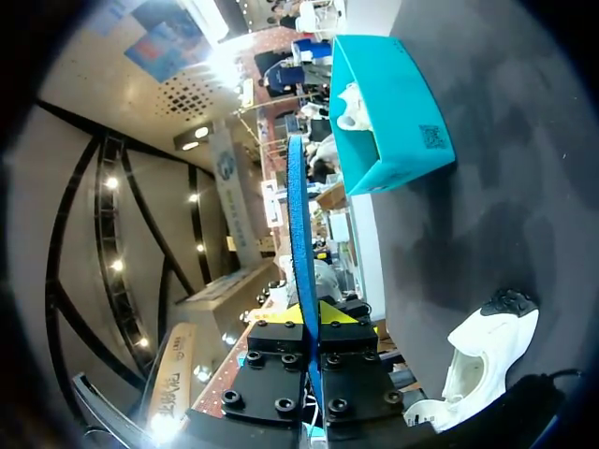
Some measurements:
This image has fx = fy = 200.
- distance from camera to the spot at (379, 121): 0.24m
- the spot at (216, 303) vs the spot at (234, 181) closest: The spot at (216, 303)
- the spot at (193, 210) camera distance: 5.82m
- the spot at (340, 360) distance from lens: 0.07m
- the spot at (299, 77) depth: 2.50m
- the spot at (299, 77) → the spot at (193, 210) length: 5.40m
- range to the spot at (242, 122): 5.45m
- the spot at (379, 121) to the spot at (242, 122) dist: 6.64m
